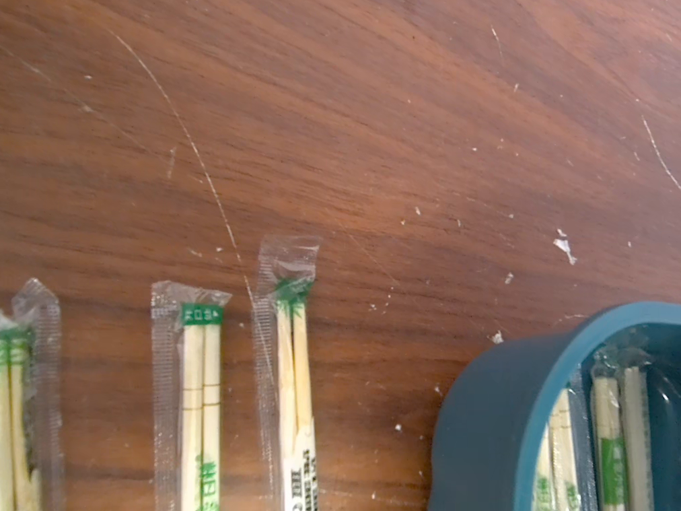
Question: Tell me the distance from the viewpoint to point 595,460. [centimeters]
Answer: 17.7 cm.

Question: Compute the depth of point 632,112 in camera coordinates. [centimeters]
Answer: That's 21.8 cm.

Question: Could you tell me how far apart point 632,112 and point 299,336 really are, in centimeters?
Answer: Roughly 19.9 cm in a straight line.

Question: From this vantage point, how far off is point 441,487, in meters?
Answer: 0.143 m.

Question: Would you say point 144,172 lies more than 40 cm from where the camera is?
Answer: No.

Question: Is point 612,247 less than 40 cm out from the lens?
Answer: Yes.

